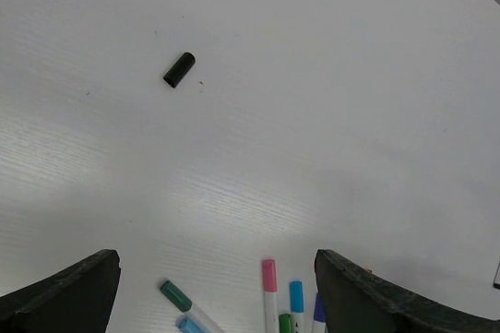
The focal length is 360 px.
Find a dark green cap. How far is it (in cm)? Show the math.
Position in the image: (169, 289)
Opposite edges: (163, 283), (189, 309)
Apparent size = sqrt((189 - 163)**2 + (309 - 283)**2) = 37 px
Actual size ~ 3.3 cm
Distance = focal length * actual size / apparent size = 360 * 3.3 / 37 = 32.1 cm
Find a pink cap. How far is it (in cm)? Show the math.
Position in the image: (269, 276)
Opposite edges: (269, 259), (269, 291)
Apparent size = 291 - 259 = 32 px
Actual size ~ 3.1 cm
Distance = focal length * actual size / apparent size = 360 * 3.1 / 32 = 34.9 cm
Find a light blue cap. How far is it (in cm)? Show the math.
Position in the image: (296, 289)
Opposite edges: (295, 280), (297, 312)
Apparent size = sqrt((297 - 295)**2 + (312 - 280)**2) = 32 px
Actual size ~ 3.2 cm
Distance = focal length * actual size / apparent size = 360 * 3.2 / 32 = 36.0 cm
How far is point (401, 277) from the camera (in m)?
0.430
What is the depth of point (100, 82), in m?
0.281
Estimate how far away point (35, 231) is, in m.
0.270
